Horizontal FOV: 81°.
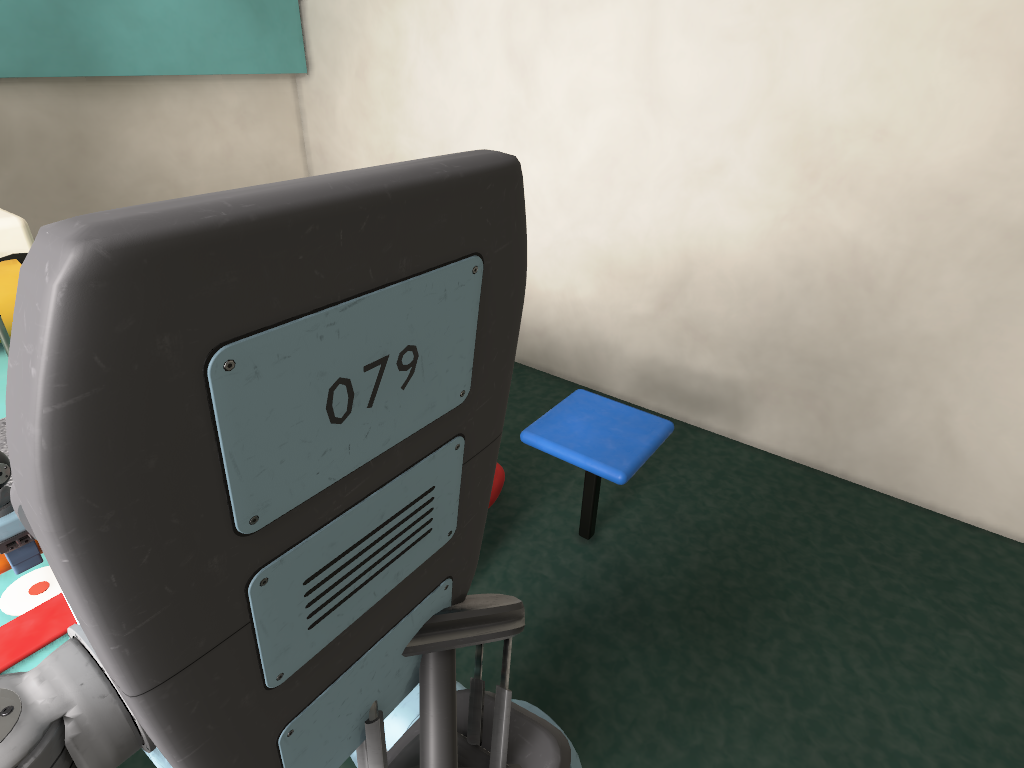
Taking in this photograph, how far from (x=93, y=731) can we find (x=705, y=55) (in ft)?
8.61

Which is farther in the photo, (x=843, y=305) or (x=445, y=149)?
(x=445, y=149)

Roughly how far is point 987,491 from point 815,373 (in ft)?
2.47

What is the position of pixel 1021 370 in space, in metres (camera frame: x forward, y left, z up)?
(2.092, -1.790, 0.047)

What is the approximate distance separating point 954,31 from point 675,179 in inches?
39.25

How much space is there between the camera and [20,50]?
252.6cm

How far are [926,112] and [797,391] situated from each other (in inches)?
44.33

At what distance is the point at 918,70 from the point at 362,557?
235.0 cm

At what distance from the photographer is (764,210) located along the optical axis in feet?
7.84

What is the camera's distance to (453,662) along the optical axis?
0.75 metres

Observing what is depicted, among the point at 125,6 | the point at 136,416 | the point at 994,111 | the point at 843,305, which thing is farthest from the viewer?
the point at 125,6

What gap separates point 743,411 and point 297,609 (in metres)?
2.61

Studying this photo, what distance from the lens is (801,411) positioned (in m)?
2.62

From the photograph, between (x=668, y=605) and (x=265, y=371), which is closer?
(x=265, y=371)

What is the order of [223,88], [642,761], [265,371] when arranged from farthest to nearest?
[223,88], [642,761], [265,371]

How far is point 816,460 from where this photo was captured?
2660 mm

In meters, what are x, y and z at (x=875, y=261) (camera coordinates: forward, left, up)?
(2.229, -1.360, 0.458)

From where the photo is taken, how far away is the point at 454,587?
751 mm

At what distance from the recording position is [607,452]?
189.5cm

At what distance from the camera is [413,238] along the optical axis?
0.42m

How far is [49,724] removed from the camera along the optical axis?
476 millimetres

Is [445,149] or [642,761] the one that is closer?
[642,761]

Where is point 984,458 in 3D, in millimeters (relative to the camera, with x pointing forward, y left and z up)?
(2265, -1797, -283)
